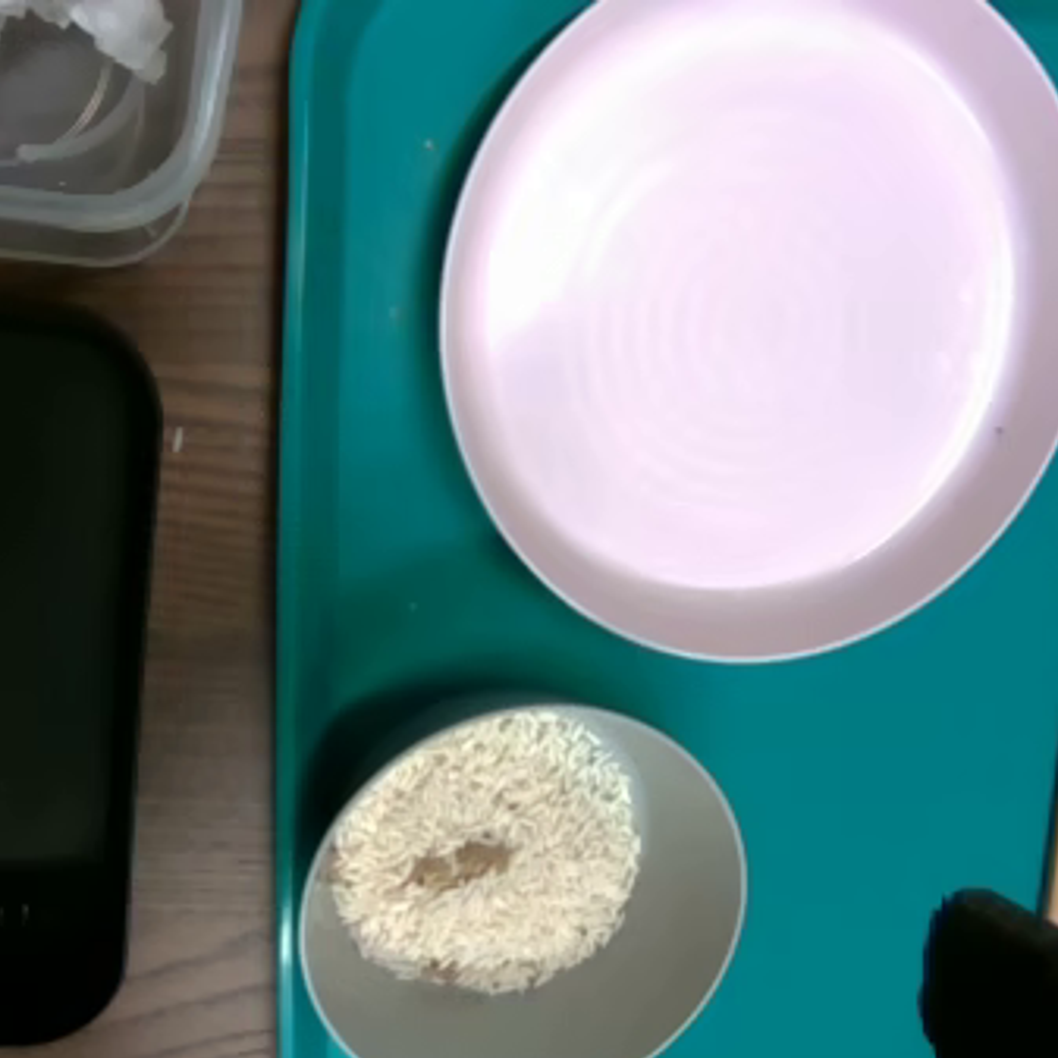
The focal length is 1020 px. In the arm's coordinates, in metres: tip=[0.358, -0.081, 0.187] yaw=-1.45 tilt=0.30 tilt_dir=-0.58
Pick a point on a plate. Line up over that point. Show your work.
Plate: at (770, 284)
Spot straight below the gripper: (303, 544)
Offset right in the image ≈ 0.129 m
Offset up in the image ≈ 0.069 m
Image right, in the arm's axes = (cos(yaw), sin(yaw)) = (cos(-1.45), sin(-1.45)) = (0.121, -0.993)
Image up, in the arm's axes = (-sin(yaw), cos(yaw)) = (0.993, 0.121)
Move = offset right * image right + offset up * image up = 0.129 * (0.121, -0.993) + 0.069 * (0.993, 0.121) = (0.084, -0.120) m
New position = tip + move = (0.358, -0.081) + (0.084, -0.120) = (0.442, -0.201) m
Length of the move = sqrt(0.084^2 + (-0.120)^2) = 0.146 m
Lined up before moving (within 0.02 m)? 0.146 >= 0.02, so no
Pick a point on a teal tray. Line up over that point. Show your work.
Teal tray: at (874, 748)
Spot straight below the gripper: (303, 544)
Offset right in the image ≈ 0.182 m
Offset up in the image ≈ -0.075 m
Image right, in the arm's axes = (cos(yaw), sin(yaw)) = (cos(-1.45), sin(-1.45)) = (0.121, -0.993)
Image up, in the arm's axes = (-sin(yaw), cos(yaw)) = (0.993, 0.121)
Move = offset right * image right + offset up * image up = 0.182 * (0.121, -0.993) + (-0.075) * (0.993, 0.121) = (-0.052, -0.190) m
New position = tip + move = (0.358, -0.081) + (-0.052, -0.190) = (0.306, -0.271) m
Length of the move = sqrt((-0.052)^2 + (-0.190)^2) = 0.197 m
Lined up before moving (within 0.02 m)? 0.197 >= 0.02, so no
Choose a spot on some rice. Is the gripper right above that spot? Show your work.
Rice: at (485, 858)
Spot straight below the gripper: (303, 544)
Offset right in the image ≈ 0.049 m
Offset up in the image ≈ -0.090 m
Image right, in the arm's axes = (cos(yaw), sin(yaw)) = (cos(-1.45), sin(-1.45)) = (0.121, -0.993)
Image up, in the arm's axes = (-sin(yaw), cos(yaw)) = (0.993, 0.121)
Move = offset right * image right + offset up * image up = 0.049 * (0.121, -0.993) + (-0.090) * (0.993, 0.121) = (-0.083, -0.060) m
New position = tip + move = (0.358, -0.081) + (-0.083, -0.060) = (0.275, -0.141) m
Length of the move = sqrt((-0.083)^2 + (-0.060)^2) = 0.102 m
Lined up (within 0.02 m)? 0.102 >= 0.02, so no
